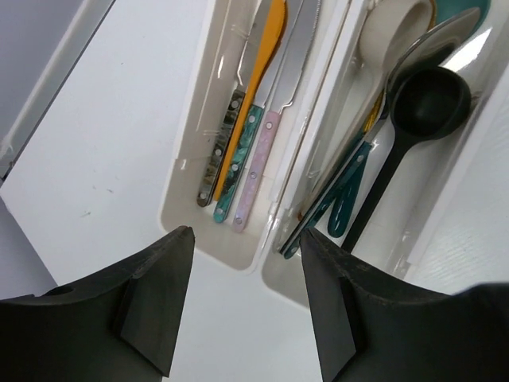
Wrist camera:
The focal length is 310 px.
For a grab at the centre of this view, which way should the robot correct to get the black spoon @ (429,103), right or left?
right

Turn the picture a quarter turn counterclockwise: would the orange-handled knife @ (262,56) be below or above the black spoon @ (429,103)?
below

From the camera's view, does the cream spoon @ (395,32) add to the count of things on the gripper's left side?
no

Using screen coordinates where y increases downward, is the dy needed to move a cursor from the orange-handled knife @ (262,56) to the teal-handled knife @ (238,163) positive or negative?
positive

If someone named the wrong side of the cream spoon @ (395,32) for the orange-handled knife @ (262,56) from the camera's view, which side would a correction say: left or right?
left

